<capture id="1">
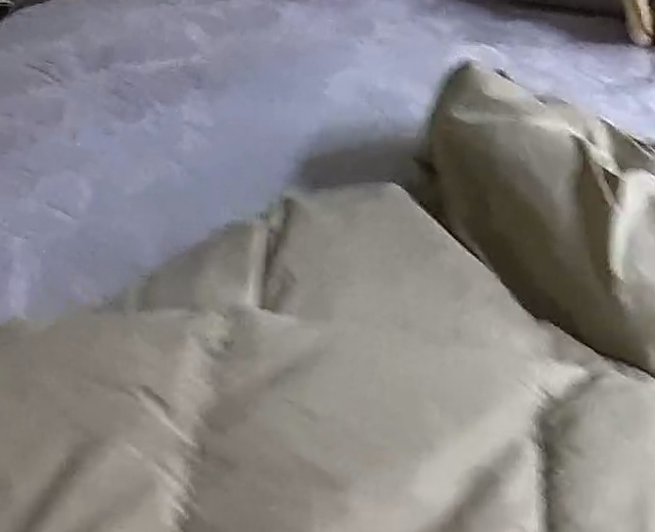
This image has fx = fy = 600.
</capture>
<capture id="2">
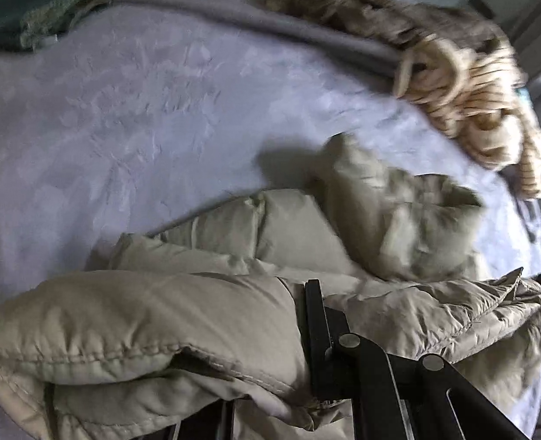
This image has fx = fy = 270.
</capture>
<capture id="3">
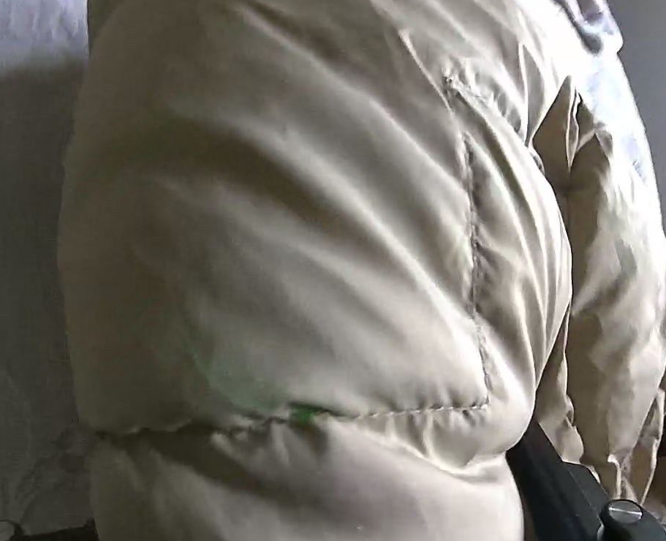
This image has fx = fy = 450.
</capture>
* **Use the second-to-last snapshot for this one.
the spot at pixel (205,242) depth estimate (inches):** 8
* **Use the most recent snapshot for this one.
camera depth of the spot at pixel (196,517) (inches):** 2
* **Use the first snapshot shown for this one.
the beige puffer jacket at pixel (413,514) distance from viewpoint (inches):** 6
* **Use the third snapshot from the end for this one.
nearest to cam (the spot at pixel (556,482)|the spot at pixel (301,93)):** spot at pixel (556,482)
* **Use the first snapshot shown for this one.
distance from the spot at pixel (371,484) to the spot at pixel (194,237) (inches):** 6
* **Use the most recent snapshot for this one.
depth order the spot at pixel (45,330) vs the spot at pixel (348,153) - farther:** spot at pixel (45,330)
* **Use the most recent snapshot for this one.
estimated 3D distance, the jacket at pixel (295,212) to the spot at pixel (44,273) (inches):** 5
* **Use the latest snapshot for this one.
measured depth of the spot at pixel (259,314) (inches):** 2
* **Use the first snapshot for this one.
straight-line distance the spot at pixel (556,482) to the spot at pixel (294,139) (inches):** 9
